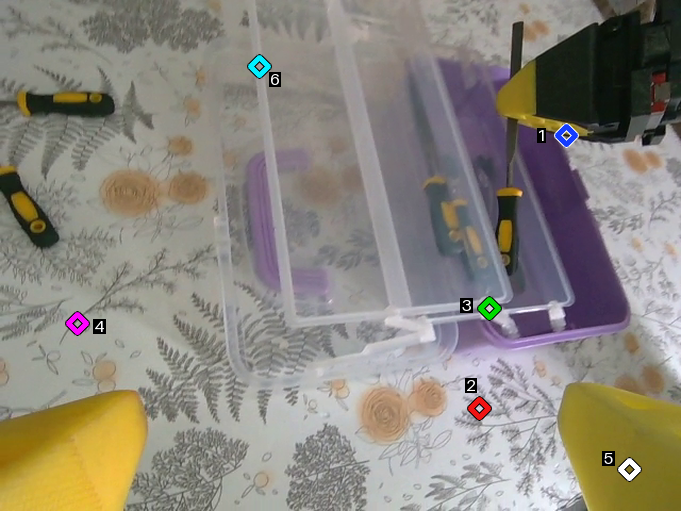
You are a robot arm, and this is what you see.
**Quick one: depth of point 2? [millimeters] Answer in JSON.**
{"value_mm": 336}

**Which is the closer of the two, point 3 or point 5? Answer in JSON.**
{"value": "point 5"}

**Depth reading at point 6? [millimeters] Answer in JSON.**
{"value_mm": 228}

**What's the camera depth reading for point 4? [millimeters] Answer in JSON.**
{"value_mm": 264}

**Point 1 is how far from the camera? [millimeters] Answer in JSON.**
{"value_mm": 285}

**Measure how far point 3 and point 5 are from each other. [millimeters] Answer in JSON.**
{"value_mm": 151}

